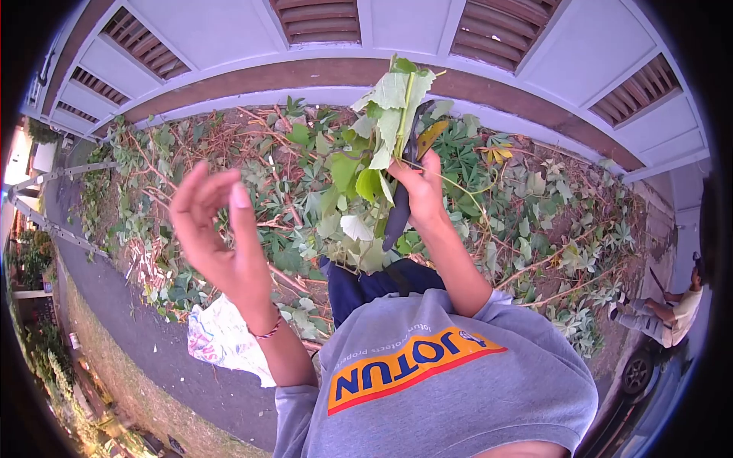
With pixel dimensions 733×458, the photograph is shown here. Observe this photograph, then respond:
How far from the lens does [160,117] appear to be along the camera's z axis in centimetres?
136.3

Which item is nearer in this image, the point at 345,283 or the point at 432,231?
the point at 432,231

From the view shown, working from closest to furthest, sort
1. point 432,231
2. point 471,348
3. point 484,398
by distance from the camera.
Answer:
point 484,398, point 471,348, point 432,231

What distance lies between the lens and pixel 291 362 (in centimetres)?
27.6

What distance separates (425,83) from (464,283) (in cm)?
27.8

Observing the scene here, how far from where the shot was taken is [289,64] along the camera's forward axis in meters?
1.008

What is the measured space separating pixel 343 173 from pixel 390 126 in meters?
0.087

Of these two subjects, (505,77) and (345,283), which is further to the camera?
(505,77)

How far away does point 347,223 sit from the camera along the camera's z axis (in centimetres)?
35.9

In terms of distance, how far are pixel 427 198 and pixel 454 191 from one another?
1.128 meters

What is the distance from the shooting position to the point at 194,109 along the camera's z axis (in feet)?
4.428

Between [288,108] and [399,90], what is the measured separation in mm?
1471

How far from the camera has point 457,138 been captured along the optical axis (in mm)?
1316

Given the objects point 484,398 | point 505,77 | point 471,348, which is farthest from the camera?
point 505,77

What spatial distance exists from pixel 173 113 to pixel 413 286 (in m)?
2.289

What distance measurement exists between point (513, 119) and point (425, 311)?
1.491m

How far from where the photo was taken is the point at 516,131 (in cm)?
125.5

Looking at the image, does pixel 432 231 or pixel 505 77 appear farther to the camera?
pixel 505 77

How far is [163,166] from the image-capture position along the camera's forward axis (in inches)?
56.23

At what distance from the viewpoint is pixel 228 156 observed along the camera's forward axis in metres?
1.470

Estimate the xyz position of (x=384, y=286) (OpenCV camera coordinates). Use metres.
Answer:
(0.053, 0.128, 0.523)

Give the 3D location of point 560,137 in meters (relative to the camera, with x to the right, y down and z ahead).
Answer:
(1.403, -0.652, 1.103)

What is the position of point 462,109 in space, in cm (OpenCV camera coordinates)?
(63.2, -74.9, 121.4)
